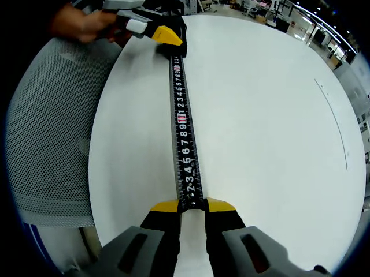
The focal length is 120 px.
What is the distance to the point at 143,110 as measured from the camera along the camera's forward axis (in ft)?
0.54

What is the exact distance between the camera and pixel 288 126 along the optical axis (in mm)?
149

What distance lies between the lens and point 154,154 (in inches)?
5.69

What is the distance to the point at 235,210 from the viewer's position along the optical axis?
0.08 metres

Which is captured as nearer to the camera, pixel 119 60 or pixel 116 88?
pixel 116 88

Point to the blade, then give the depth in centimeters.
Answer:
(182, 115), 14.3 centimeters

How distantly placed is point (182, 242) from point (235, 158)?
12.3 cm

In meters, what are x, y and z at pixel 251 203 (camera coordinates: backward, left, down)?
(-0.122, -0.074, 0.074)

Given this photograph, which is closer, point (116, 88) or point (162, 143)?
point (162, 143)

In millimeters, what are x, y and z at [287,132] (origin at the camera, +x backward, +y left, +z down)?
(-147, -151, -15)

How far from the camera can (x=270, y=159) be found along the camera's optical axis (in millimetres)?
137

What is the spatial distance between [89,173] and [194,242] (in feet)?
0.58

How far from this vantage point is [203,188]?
131 mm

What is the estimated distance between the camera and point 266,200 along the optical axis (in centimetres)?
12.1

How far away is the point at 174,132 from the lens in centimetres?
13.6

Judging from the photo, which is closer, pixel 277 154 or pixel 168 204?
pixel 168 204

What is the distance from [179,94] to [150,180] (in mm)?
116

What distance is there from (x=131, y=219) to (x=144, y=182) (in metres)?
0.06
